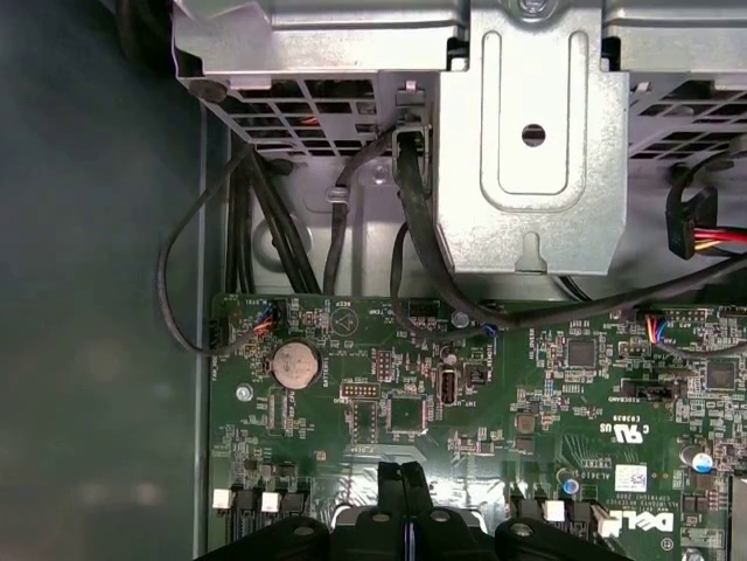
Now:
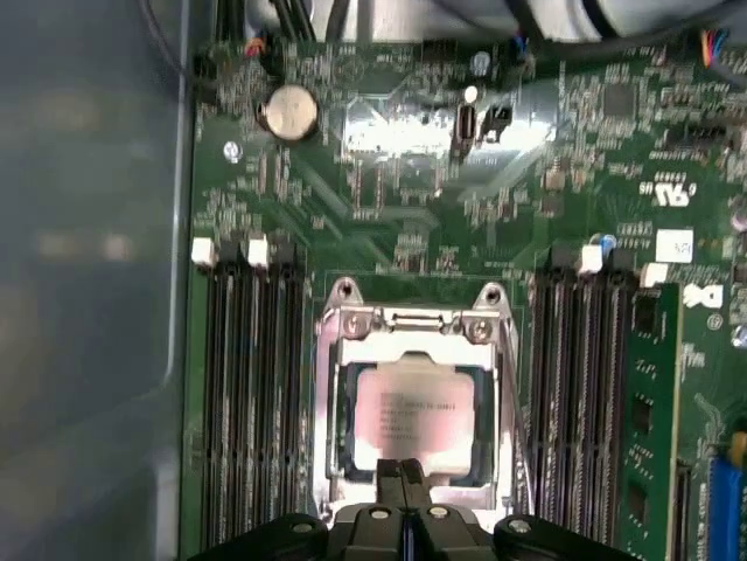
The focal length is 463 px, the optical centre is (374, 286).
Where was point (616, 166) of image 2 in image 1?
[580, 409]
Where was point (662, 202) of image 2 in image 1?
[620, 440]
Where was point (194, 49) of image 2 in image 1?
[208, 308]
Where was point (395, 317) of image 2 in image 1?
hidden
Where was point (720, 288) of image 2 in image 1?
[671, 515]
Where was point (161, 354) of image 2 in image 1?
out of view
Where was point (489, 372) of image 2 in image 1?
out of view
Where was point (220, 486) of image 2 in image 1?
out of view
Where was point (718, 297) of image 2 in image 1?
[669, 523]
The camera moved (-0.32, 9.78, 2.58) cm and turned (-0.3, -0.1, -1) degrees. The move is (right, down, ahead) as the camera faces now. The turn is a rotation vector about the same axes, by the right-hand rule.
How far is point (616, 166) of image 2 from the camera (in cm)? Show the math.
Match in image 1: (580, 409)
Lens distortion: small
Corrected for the turn = (580, 409) rotated by (0.3, 0.1, 1) degrees = (579, 410)
Shift in y = 410 - 166 = 244 px
Pixels from centre = 410 - 286 = 124 px
Depth = (focal length × move down - pixels from centre × move ahead) / shift = (463 × 9.78 - 124 × 2.58) / 244 = (4528.14 - 319.92) / 244 = 4208.22 / 244 = 17.2 cm
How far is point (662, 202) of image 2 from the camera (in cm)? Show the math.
Match in image 1: (620, 440)
Lens distortion: small
Corrected for the turn = (620, 440) rotated by (0.3, 0.1, 1) degrees = (618, 442)
Shift in y = 442 - 202 = 240 px
Pixels from centre = 442 - 286 = 156 px
Depth = (focal length × move down - pixels from centre × move ahead) / shift = (463 × 9.78 - 156 × 2.58) / 240 = (4528.14 - 402.48) / 240 = 4125.66 / 240 = 17.2 cm
